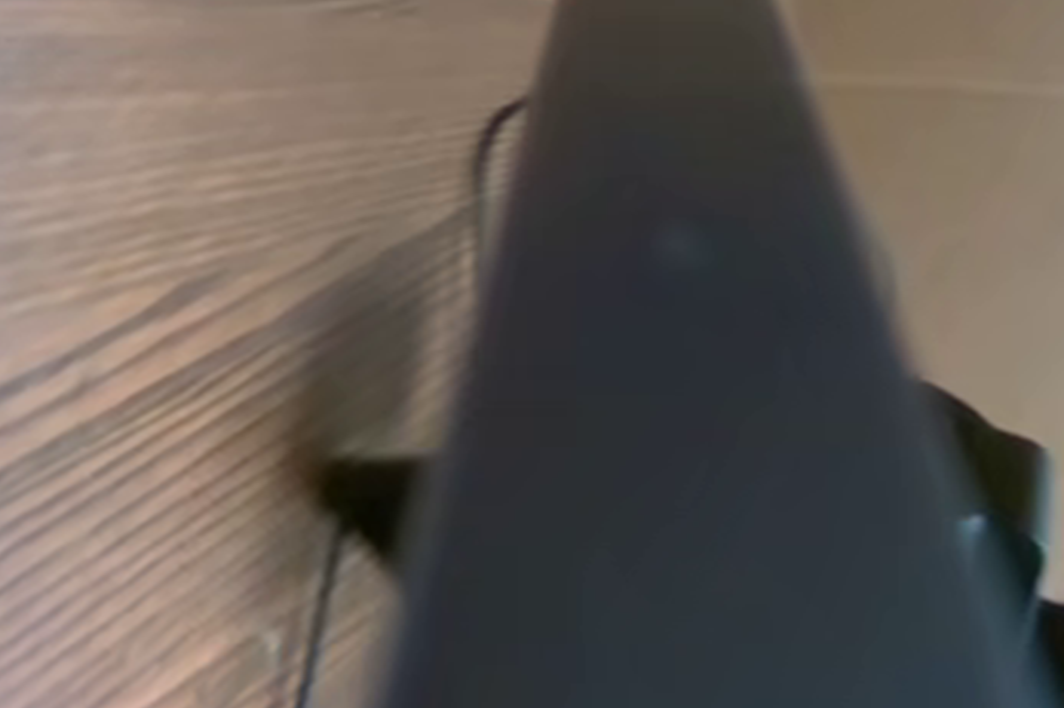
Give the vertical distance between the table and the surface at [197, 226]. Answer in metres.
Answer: 0.000 meters.
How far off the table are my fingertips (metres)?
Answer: 0.191 meters.
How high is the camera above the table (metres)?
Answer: 0.228 meters.
